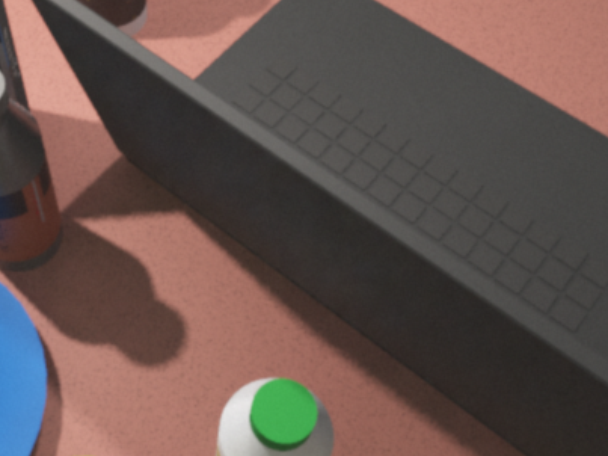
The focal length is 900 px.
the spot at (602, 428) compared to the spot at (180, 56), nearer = the spot at (602, 428)
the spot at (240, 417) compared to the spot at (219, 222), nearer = the spot at (240, 417)
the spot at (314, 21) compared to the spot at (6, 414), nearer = the spot at (6, 414)
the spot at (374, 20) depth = 67.2 cm
